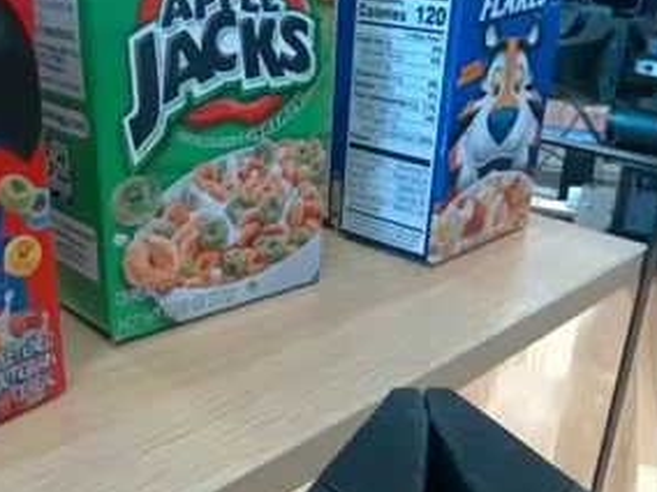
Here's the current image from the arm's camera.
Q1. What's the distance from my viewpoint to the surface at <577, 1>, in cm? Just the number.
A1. 56.4

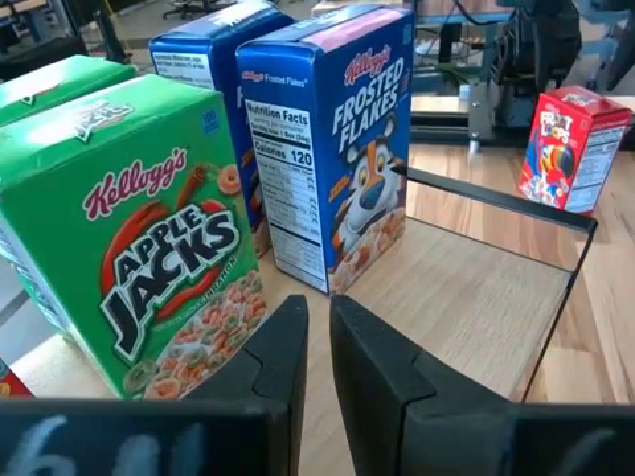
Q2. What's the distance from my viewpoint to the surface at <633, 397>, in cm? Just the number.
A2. 32.6

